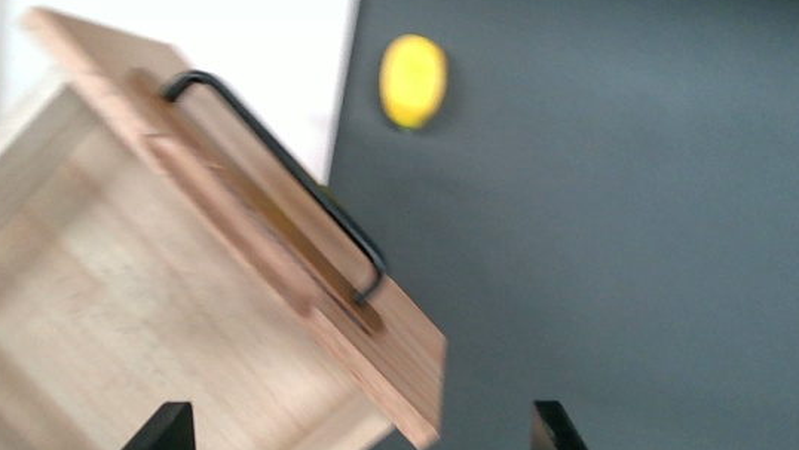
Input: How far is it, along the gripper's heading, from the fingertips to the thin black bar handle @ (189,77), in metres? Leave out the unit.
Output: 0.16
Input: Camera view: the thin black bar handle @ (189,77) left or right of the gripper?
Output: left
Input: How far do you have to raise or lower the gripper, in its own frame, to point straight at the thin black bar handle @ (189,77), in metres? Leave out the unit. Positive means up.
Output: 0.11
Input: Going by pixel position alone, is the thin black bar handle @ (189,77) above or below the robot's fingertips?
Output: above
